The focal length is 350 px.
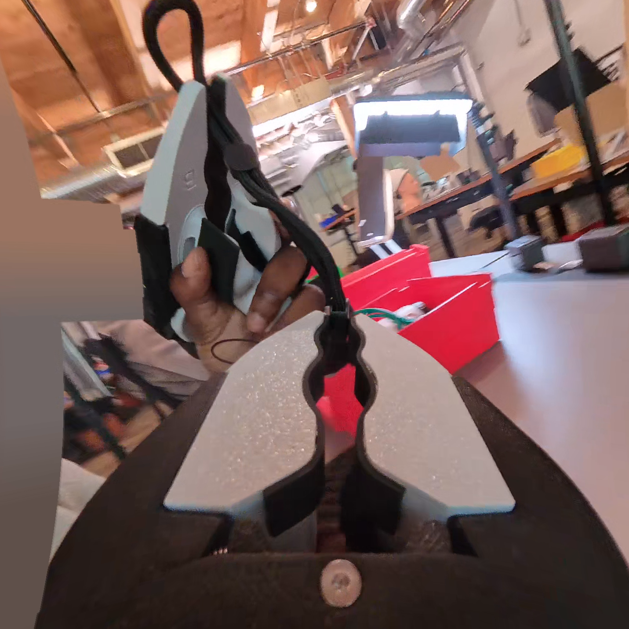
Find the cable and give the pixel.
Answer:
[284,219]

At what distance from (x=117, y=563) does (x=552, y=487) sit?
77mm

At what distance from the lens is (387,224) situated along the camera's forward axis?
47.73 inches

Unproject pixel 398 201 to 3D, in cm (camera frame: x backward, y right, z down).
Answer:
(-357.3, 86.6, -111.9)

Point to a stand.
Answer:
(412, 123)

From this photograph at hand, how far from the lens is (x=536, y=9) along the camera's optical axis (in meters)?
4.268

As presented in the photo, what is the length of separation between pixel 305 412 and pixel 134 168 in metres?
5.152

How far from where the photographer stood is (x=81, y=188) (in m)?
4.367

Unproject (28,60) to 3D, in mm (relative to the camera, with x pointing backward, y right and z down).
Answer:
(-3540, -2508, -2231)

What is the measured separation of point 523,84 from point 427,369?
6.215 m

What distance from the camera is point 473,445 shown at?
0.234ft

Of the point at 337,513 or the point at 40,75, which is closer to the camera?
the point at 337,513

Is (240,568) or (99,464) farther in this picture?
(99,464)

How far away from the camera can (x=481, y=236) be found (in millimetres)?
4507

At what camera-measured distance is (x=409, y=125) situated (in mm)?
854

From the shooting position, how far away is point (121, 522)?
0.061 metres

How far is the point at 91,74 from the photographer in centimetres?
403.5

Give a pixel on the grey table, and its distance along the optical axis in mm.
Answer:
[603,397], 308 mm

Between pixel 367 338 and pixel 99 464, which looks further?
pixel 99 464
